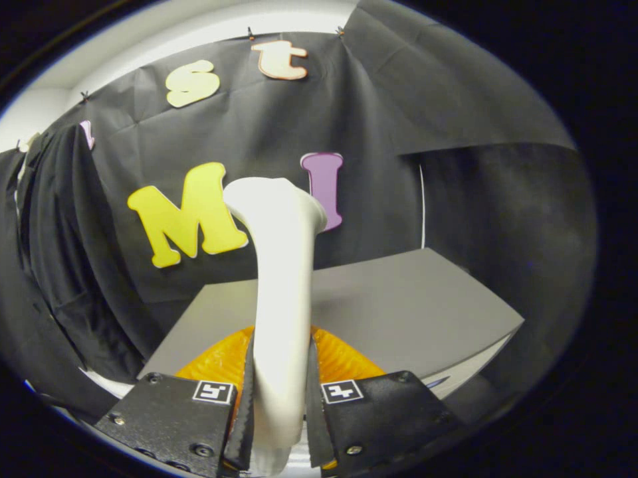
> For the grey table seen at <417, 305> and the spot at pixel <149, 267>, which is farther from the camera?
the spot at pixel <149, 267>
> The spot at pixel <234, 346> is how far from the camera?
roughly 0.099 metres
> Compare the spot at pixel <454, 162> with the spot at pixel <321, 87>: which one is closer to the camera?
the spot at pixel <454, 162>
